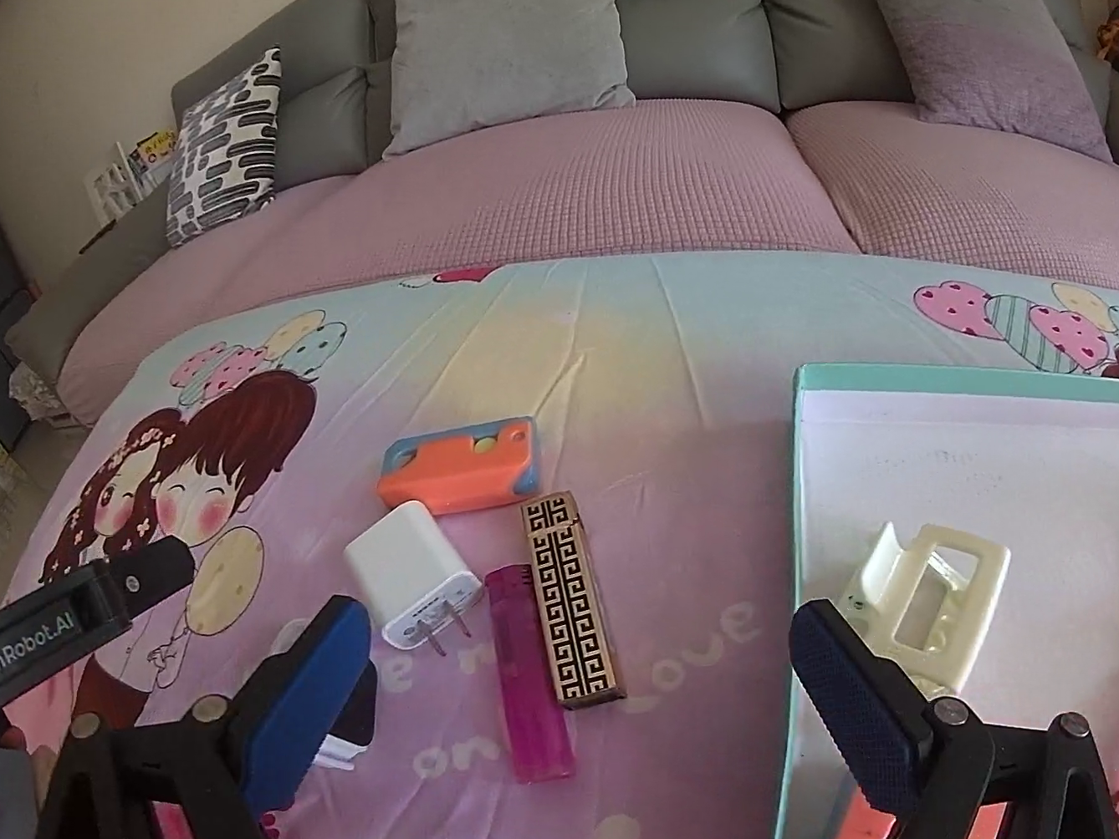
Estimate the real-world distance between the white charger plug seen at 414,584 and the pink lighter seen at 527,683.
roughly 0.053 metres
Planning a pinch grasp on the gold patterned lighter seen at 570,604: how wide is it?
roughly 0.020 metres
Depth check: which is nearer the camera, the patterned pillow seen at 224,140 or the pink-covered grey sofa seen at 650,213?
the pink-covered grey sofa
